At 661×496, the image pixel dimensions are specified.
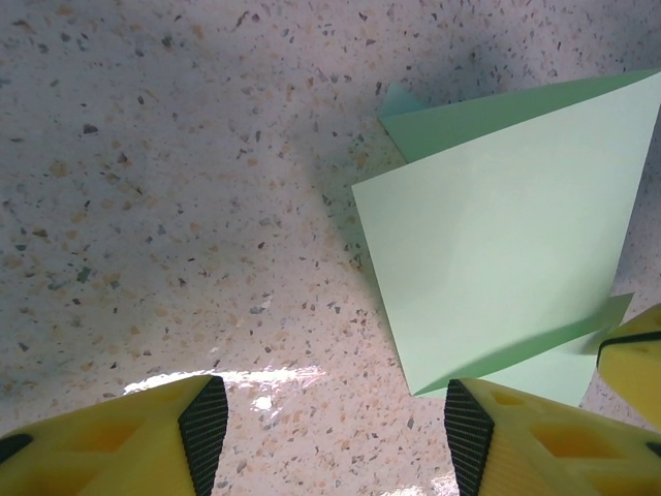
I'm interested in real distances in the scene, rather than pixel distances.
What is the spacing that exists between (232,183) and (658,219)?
28.1 cm

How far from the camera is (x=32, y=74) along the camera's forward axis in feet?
0.287

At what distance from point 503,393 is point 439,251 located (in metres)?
0.056

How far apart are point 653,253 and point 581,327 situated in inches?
5.67

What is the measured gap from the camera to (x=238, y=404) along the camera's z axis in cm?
12.6

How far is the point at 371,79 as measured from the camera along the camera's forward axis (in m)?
0.132

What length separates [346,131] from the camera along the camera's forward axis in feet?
0.427

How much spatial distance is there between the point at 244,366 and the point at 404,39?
12.0 cm

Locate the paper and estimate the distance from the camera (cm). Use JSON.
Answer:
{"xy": [506, 227], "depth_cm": 12.9}

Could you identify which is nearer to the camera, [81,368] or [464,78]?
[81,368]

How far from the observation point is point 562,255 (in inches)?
5.65

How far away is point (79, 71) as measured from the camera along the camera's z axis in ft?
0.300

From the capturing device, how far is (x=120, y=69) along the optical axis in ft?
0.313

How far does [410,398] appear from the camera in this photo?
16.6 centimetres

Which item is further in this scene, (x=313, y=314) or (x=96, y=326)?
(x=313, y=314)

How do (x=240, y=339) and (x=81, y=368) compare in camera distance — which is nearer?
(x=81, y=368)

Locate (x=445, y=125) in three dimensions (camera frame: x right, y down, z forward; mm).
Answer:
(35, -37, 120)

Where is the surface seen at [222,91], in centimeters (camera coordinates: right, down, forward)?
(-2.9, -4.2, 10.8)
